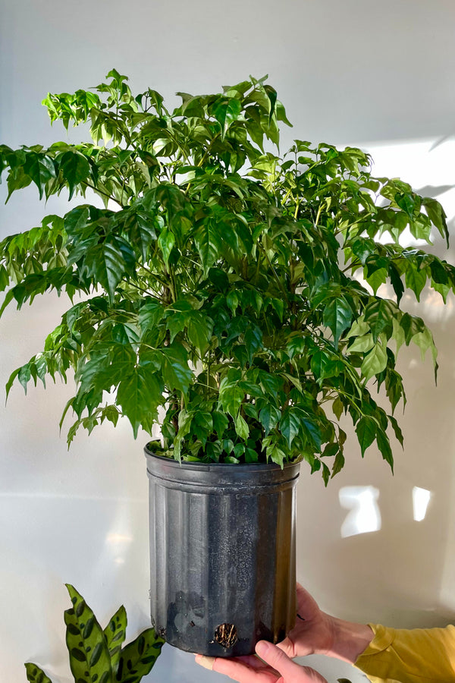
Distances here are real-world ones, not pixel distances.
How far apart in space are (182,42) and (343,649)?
1.47 metres

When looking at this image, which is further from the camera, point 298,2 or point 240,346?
point 298,2

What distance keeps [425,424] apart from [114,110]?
1.18 meters

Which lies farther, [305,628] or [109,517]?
[109,517]

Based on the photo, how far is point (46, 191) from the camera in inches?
30.9

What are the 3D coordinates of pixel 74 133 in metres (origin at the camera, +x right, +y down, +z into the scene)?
(-0.38, -0.51, 1.40)

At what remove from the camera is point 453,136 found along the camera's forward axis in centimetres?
141

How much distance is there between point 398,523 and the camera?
1440 mm

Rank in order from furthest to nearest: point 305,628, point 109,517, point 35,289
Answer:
point 109,517
point 305,628
point 35,289

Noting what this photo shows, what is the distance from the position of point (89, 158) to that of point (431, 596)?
4.34ft

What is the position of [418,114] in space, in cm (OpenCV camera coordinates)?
(48, -57, 142)

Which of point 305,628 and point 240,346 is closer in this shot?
point 240,346

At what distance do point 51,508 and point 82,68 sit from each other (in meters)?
1.10

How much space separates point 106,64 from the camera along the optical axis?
1411mm

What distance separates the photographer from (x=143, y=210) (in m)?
0.72

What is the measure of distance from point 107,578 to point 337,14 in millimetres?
1531

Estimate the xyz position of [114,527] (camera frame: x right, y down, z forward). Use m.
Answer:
(-0.28, 0.47, 1.43)

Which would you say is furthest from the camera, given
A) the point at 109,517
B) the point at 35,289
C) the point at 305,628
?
the point at 109,517

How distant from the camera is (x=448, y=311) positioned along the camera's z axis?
4.62 ft

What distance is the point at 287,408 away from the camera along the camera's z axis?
2.83 feet

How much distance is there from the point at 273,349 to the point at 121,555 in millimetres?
830

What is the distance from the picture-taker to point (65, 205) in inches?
55.0

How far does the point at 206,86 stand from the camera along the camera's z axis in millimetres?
1418
